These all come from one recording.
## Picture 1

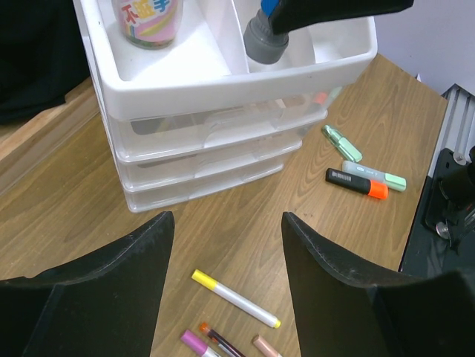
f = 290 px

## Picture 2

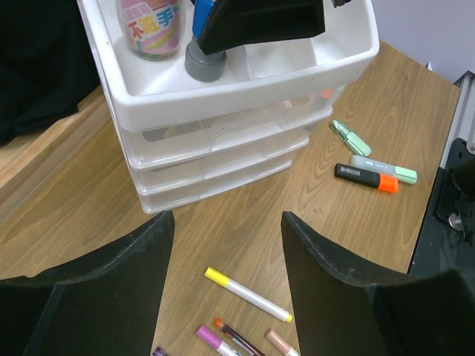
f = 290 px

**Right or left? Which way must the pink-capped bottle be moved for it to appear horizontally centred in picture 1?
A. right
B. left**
A

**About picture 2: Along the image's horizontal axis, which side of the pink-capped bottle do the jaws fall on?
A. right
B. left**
A

